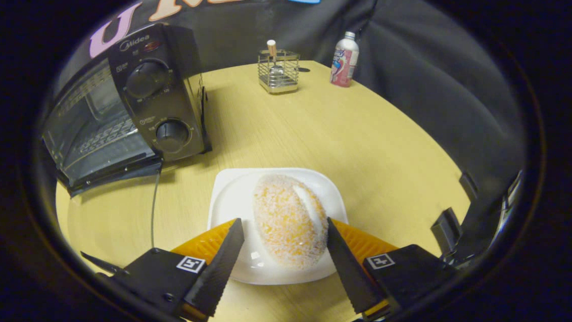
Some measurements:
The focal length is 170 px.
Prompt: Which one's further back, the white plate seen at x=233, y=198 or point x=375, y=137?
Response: Point x=375, y=137

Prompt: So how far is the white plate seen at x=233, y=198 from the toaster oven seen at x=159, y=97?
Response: 13.2 cm

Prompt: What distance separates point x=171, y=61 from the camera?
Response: 8.2 cm

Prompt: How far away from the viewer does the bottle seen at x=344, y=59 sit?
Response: 30.9 cm

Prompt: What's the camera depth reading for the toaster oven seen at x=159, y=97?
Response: 10.0 cm

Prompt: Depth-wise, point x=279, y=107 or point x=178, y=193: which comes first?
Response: Point x=178, y=193

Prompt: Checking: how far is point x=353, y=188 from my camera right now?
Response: 17.9 cm

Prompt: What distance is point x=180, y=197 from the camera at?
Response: 15.7 cm

